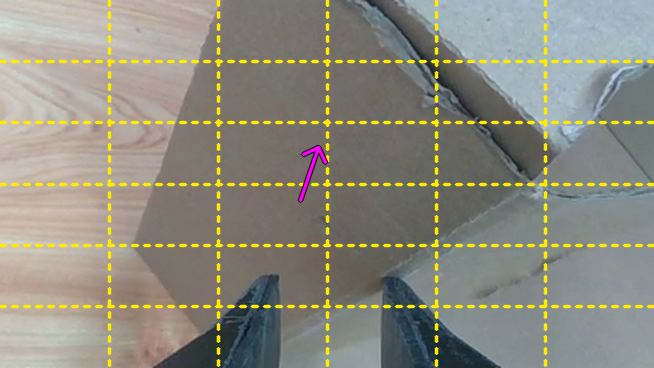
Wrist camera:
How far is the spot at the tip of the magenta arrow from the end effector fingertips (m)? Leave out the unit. 0.034
